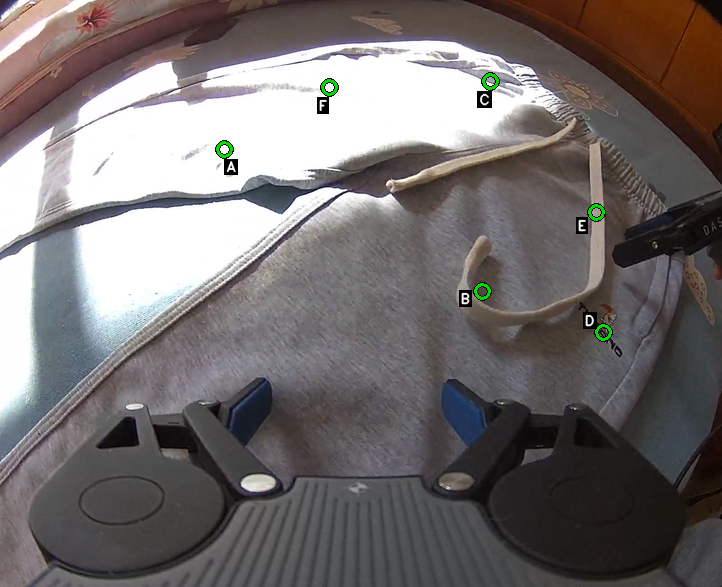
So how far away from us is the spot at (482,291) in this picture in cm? 19.9cm
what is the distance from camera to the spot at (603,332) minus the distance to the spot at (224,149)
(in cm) -6.9cm
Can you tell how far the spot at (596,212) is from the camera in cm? 23.4cm
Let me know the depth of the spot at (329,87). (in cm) 30.2cm
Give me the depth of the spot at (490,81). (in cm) 35.4cm
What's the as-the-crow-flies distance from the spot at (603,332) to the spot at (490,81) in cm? 35.7cm
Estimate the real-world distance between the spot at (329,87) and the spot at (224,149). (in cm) 13.4cm
